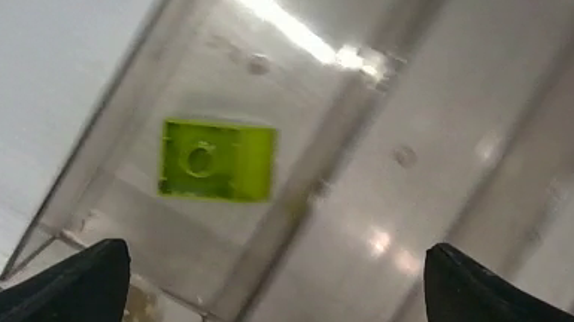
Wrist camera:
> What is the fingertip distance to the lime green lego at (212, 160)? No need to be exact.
9 cm
